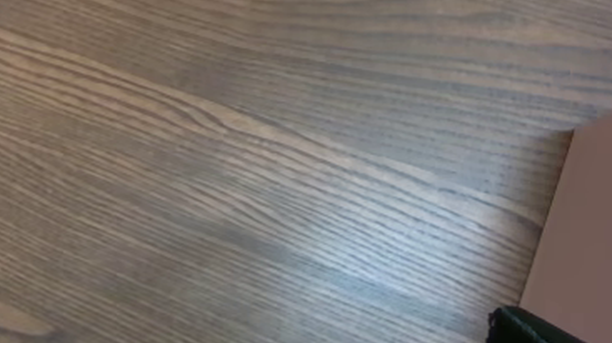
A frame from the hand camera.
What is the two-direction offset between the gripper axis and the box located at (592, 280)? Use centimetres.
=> right 16.5 cm; down 9.2 cm
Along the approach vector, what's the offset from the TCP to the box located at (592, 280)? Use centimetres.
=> 11.7 cm
